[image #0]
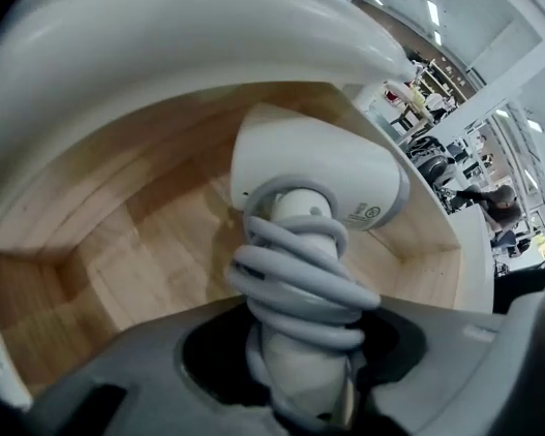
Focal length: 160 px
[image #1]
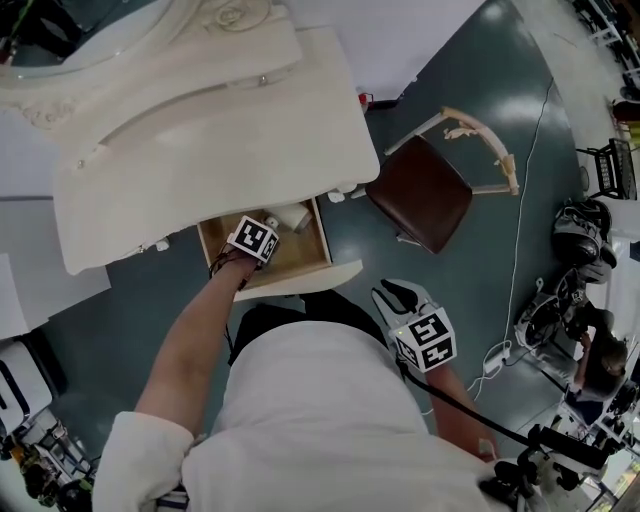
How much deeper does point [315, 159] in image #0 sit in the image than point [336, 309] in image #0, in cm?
3.7 cm
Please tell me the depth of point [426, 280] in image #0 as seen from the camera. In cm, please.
11.4 cm
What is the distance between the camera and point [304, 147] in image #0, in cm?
9.6 cm
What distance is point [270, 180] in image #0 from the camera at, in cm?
9.9 cm
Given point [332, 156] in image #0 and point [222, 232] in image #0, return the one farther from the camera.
point [222, 232] in image #0
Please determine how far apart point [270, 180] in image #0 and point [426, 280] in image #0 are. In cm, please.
19.1 cm
